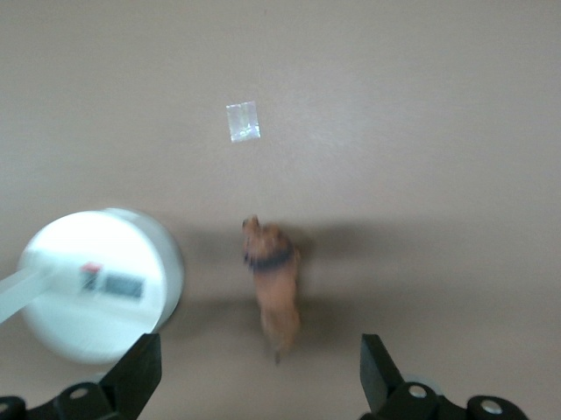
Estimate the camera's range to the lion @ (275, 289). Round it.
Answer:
24 centimeters
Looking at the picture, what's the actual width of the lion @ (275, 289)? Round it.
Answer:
3 centimeters
